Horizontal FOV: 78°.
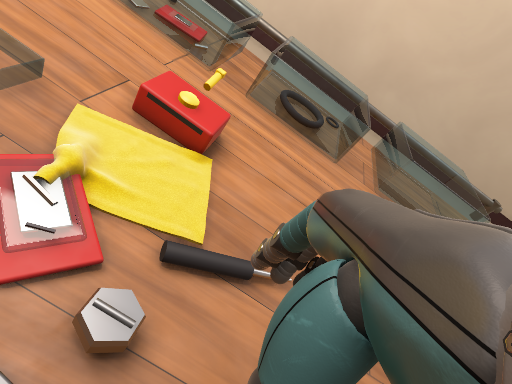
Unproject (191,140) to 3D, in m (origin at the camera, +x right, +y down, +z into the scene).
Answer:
(-0.108, -0.086, 0.534)

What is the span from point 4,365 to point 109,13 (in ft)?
2.34

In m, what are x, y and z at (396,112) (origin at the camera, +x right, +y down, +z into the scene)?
(0.591, -0.335, 1.338)

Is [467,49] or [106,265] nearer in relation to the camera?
[106,265]

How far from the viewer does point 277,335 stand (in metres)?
0.09

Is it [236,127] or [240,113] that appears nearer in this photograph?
[236,127]

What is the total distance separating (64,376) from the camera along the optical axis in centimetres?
26.6

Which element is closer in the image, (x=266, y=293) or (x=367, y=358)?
(x=367, y=358)

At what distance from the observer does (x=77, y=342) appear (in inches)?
11.27

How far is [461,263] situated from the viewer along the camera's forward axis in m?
0.06

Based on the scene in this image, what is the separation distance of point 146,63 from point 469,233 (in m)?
0.70

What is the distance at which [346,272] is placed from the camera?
0.09m

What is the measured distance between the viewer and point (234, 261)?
412mm

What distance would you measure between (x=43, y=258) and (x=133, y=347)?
12.2cm

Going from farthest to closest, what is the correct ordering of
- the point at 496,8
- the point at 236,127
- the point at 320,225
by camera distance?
the point at 496,8 > the point at 236,127 > the point at 320,225

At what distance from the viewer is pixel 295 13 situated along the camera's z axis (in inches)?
48.76

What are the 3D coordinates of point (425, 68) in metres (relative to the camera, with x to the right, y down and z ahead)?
(0.653, -0.476, 1.225)

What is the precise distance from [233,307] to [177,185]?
19.4 centimetres

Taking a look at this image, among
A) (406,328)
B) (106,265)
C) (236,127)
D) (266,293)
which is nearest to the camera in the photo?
(406,328)

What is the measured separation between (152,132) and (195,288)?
0.28 m

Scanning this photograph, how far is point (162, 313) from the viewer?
0.34 metres

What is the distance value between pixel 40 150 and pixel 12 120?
0.06m

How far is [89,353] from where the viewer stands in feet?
0.94
